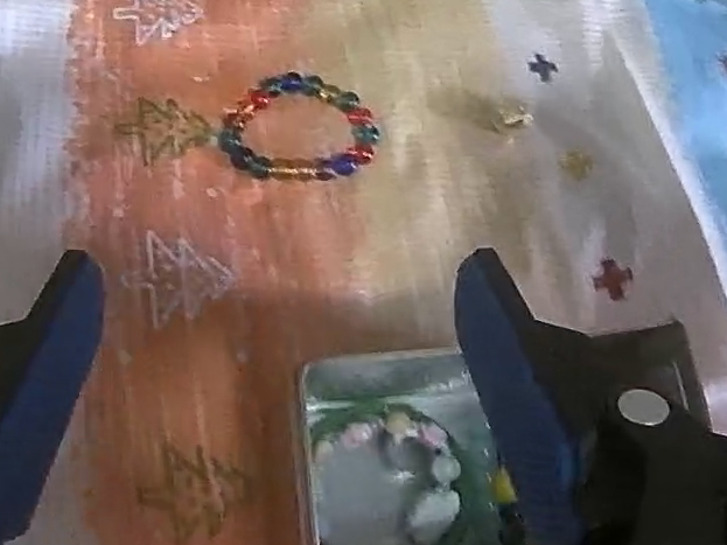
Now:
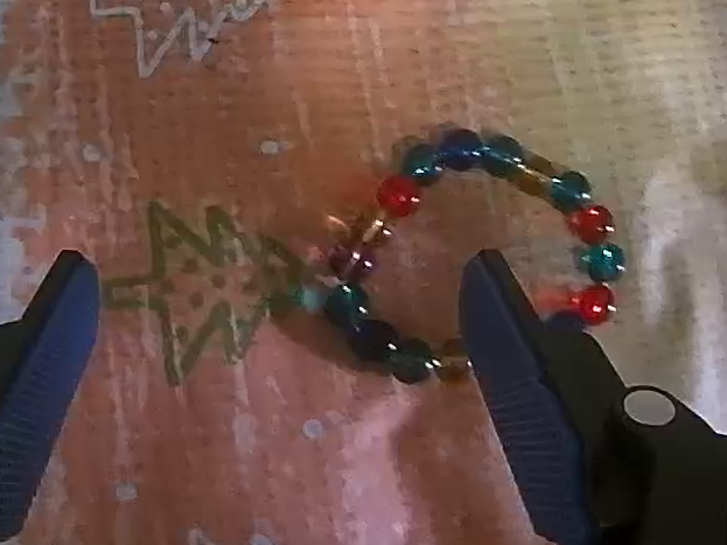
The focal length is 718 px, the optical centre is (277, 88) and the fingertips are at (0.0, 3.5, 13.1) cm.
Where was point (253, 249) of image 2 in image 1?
[188, 117]
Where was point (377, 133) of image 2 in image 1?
[252, 75]
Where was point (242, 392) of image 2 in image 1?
[178, 172]
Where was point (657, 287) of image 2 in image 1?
[402, 154]
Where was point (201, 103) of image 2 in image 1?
[166, 58]
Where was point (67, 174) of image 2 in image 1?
[99, 83]
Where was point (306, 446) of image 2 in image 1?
[207, 199]
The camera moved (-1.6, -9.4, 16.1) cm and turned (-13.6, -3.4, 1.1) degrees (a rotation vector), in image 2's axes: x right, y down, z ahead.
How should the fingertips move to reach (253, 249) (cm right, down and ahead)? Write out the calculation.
Same point in image 1: (188, 117)
Lens distortion: small
Without the rotation = (188, 117) rotated by (13.6, 3.4, -1.1) degrees = (229, -54)
Disparity in y = -54 − 249 = -303 px
Pixels from centre = -54 − 88 = -142 px
Depth = (focal length × move down − pixels from centre × move ahead) / disparity = (718 × (-9.4) − (-142) × 16.1) / (-303) = (-6749.2 − (-2286.2)) / (-303) = -4463 / (-303) = 14.7 cm
Right of the camera = (x − centre x) × depth / focal length = (253 − 277) × 14.7 / 718 = -0.5 cm
Down from the camera = (y − centre y) × depth / focal length = (249 − 88) × 14.7 / 718 = 3.3 cm
From the fingertips = (right, down, depth) − fingertips = (-0.5, 3.3, 14.7) − (0.0, 3.5, 13.1) = (-0.5, -0.2, 1.6) cm
Would closing now pinch that exact spot? no
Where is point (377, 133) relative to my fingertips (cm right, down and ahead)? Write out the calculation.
Same point in image 1: (252, 75)
Lens distortion: small
Without the rotation = (252, 75) rotated by (13.6, 3.4, -1.1) degrees = (293, -99)
Disparity in y = -99 − 133 = -232 px
Pixels from centre = -99 − 88 = -187 px
Depth = (focal length × move down − pixels from centre × move ahead) / disparity = (718 × (-9.4) − (-187) × 16.1) / (-232) = (-6749.2 − (-3010.7)) / (-232) = -3738.5 / (-232) = 16.1 cm
Right of the camera = (x − centre x) × depth / focal length = (377 − 277) × 16.1 / 718 = 2.2 cm
Down from the camera = (y − centre y) × depth / focal length = (133 − 88) × 16.1 / 718 = 1.0 cm
From the fingertips = (right, down, depth) − fingertips = (2.2, 1.0, 16.1) − (0.0, 3.5, 13.1) = (2.2, -2.5, 3.0) cm
Would closing now pinch that exact spot? no
